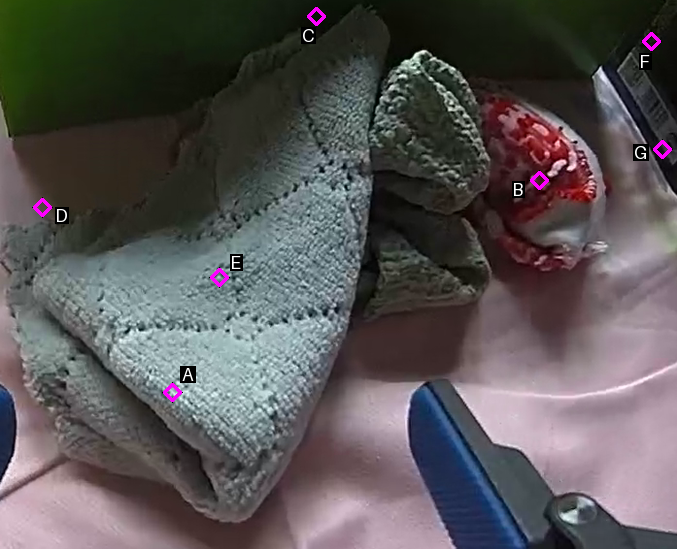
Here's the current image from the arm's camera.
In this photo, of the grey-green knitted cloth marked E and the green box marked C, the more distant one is the green box.
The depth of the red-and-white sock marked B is 7.0 in.
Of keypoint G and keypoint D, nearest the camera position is keypoint D.
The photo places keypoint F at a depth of 9.8 in.
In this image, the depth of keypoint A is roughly 4.6 in.
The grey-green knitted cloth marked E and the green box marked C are 3.5 in apart.
